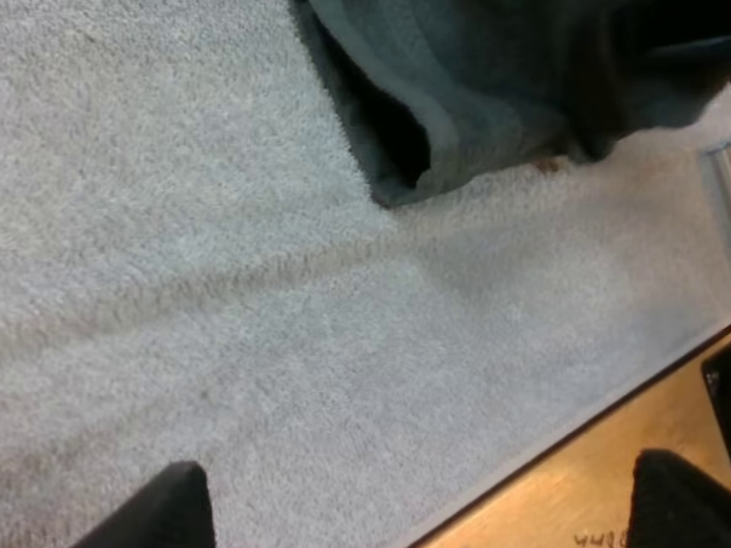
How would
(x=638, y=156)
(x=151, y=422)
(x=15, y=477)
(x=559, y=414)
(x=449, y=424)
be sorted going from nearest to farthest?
(x=15, y=477) < (x=151, y=422) < (x=449, y=424) < (x=559, y=414) < (x=638, y=156)

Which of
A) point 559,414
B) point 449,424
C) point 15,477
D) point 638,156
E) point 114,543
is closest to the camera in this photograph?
point 114,543

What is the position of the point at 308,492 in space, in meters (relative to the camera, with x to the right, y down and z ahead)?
(-0.025, 0.095, 0.321)

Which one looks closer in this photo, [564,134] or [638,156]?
[564,134]

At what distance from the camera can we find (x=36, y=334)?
271 mm

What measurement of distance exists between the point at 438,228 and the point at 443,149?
4.8cm

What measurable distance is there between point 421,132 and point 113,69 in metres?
0.147

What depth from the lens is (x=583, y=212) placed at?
473 millimetres

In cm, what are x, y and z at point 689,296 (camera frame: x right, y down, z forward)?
(23.3, 1.7, 52.6)

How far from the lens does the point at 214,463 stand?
299 millimetres

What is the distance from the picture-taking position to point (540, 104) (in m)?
0.413

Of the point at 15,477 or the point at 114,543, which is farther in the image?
the point at 15,477

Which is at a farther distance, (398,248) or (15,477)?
(398,248)

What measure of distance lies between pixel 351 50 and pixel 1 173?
0.553 feet

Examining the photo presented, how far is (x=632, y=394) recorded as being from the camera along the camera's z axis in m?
0.463

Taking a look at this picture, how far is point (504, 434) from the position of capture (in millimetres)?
394

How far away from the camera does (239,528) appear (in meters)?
0.300

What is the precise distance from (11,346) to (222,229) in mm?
95

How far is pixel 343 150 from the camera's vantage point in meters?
0.368

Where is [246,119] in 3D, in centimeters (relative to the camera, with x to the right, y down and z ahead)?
(-5.4, -7.0, 34.0)

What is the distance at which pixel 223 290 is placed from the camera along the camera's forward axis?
31.6 cm

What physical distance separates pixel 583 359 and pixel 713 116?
0.276 metres

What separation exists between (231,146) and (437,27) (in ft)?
0.449
